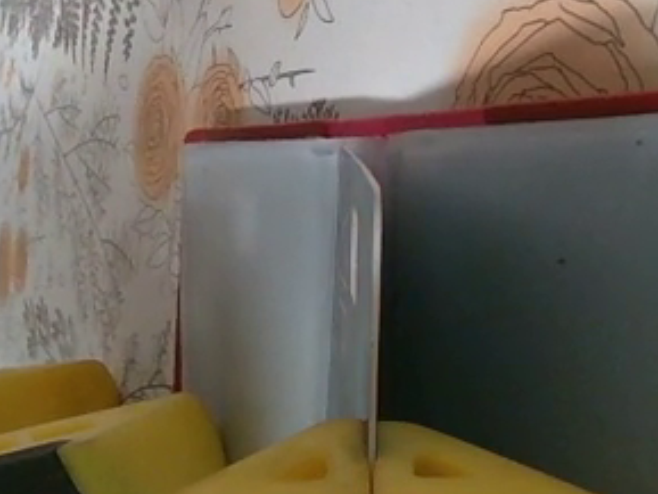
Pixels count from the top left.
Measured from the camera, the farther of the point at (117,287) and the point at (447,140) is the point at (117,287).
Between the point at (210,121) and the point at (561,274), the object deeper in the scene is the point at (210,121).
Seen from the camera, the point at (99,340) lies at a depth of 279 mm.
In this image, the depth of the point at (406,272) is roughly 121 mm.
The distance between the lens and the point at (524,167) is 99 mm.
